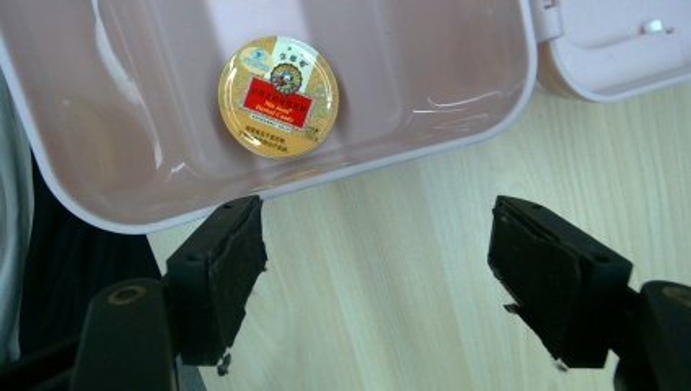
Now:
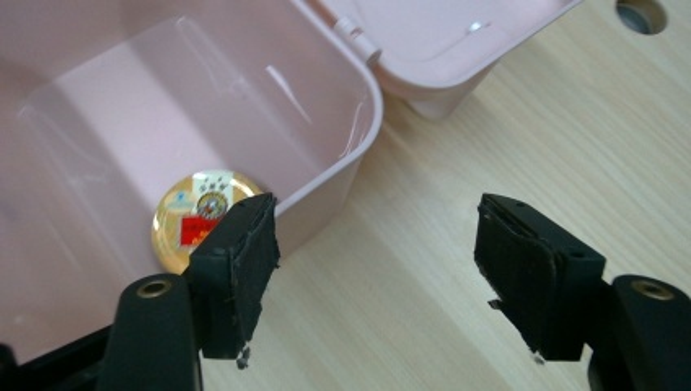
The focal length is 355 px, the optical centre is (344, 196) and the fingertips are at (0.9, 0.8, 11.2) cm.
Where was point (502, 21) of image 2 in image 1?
[684, 35]
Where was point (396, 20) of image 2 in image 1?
out of view
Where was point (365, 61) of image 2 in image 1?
[539, 41]
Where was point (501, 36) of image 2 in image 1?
[674, 55]
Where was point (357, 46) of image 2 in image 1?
[542, 21]
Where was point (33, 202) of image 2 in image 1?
out of view
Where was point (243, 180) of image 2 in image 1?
[325, 65]
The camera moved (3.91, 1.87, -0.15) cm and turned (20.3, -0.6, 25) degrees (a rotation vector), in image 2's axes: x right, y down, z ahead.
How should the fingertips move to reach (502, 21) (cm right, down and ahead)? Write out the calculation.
Same point in image 1: (684, 35)
Lens distortion: small
With the camera's turn undone = (684, 35) rotated by (-20.3, 0.6, -25) degrees = (580, 58)
Shift in x = 580 − 502 = 78 px
Pixels from centre = 580 − 344 = 236 px
Depth = (focal length × move right − pixels from centre × move ahead) ÷ shift = (355 × 3.91 − 236 × (-0.15)) ÷ 78 = (1388.05 − (-35.4)) ÷ 78 = 1423.45 ÷ 78 = 18.2 cm
Right of the camera ≈ 8.3 cm
Down from the camera ≈ -9.1 cm
From the fingertips = (right, down, depth) − fingertips = (8.3, -9.1, 18.2) − (0.9, 0.8, 11.2) = (7.4, -9.9, 7.0) cm
Is that point where the fingertips would close? no
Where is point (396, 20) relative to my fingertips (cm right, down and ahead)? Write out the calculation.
Same point in image 1: out of view, so can't triangulate
Depth ≈ 18.3 cm
Right of the camera = (x − centre x) × depth ÷ focal length = (396 − 344) × 18.3 ÷ 355 = 2.7 cm
Down from the camera = (y − centre y) × depth ÷ focal length = (20 − 196) × 18.3 ÷ 355 = -9.1 cm
From the fingertips = (right, down, depth) − fingertips = (2.7, -9.1, 18.3) − (0.9, 0.8, 11.2) = (1.8, -9.9, 7.1) cm
Is that point where the fingertips would close? no
